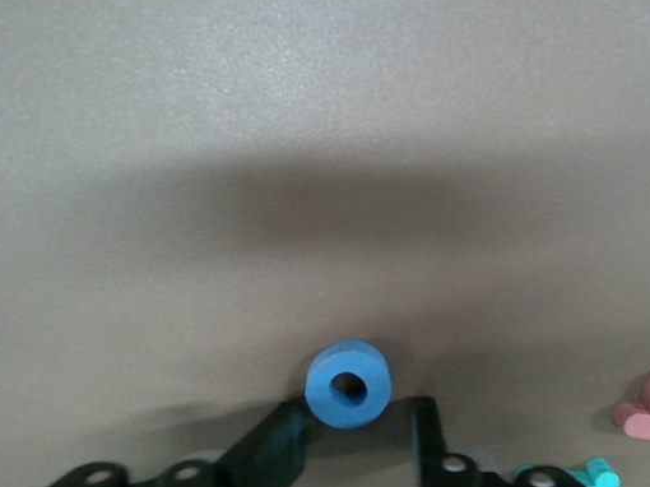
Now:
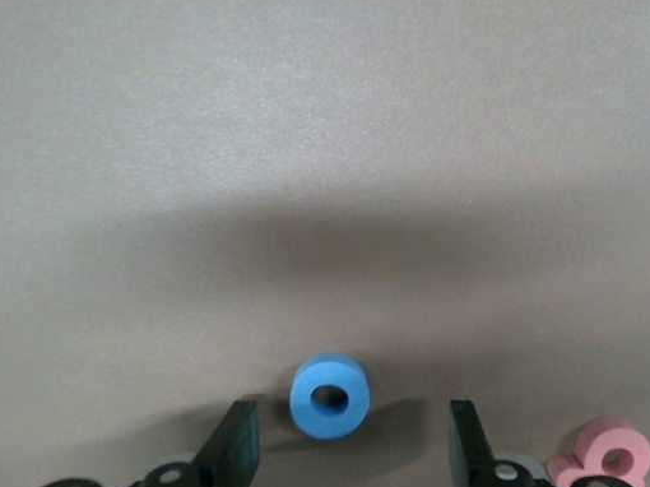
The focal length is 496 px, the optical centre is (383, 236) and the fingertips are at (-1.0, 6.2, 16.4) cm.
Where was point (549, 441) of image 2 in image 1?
[610, 388]
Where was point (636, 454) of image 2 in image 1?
out of view
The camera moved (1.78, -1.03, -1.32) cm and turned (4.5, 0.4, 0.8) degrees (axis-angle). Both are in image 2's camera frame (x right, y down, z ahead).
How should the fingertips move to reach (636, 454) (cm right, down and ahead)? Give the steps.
In image 1: out of view, so can't triangulate
Depth ≈ 16.6 cm
Right of the camera ≈ 8.6 cm
Down from the camera ≈ 7.4 cm
Offset = (right, down, depth) − fingertips = (8.6, 7.4, 16.6) − (-1.0, 6.2, 16.4) = (9.6, 1.2, 0.2) cm
Is that point where the fingertips would close? no
